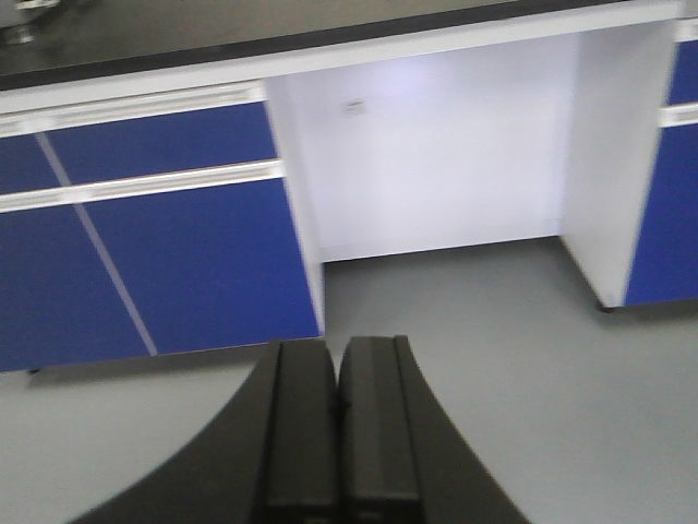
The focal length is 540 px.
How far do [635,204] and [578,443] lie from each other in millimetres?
471

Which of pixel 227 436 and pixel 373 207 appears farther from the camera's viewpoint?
pixel 373 207

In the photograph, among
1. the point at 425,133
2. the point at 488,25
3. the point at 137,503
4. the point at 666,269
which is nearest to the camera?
the point at 137,503

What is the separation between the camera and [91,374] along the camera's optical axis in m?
1.36

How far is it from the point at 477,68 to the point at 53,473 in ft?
4.16

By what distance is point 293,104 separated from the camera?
1.25 m

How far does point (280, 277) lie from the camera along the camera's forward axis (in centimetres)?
112.1

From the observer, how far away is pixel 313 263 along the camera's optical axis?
125.2 cm

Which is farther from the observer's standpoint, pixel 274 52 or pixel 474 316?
pixel 474 316

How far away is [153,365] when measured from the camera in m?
1.35

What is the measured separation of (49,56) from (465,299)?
3.411 feet

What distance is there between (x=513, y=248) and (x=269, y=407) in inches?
59.13

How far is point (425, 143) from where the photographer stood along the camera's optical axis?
1.32 meters

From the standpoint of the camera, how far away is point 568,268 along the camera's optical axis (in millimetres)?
1411

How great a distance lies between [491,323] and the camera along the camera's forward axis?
1.29 metres

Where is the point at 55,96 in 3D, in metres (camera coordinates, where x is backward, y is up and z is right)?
(-0.872, 0.229, -0.459)

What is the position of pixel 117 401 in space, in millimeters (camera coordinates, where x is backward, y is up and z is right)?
(-1276, -386, -525)

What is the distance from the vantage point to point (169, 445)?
115.3 centimetres

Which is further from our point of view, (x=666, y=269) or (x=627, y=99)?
(x=666, y=269)

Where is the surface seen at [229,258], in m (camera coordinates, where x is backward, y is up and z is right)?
(-1.086, -0.041, -0.222)

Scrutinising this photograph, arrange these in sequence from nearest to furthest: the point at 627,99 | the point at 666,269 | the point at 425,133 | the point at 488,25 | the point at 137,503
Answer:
the point at 137,503 < the point at 488,25 < the point at 627,99 < the point at 666,269 < the point at 425,133

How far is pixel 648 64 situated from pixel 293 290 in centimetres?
77.9

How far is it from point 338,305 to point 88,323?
0.60m
